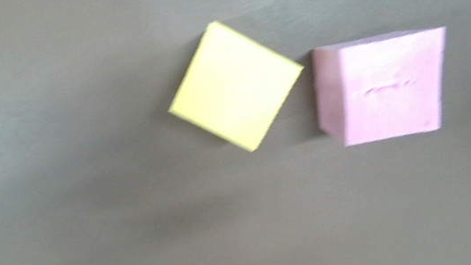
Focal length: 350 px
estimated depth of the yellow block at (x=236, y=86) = 21 centimetres
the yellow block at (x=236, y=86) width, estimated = 6 centimetres
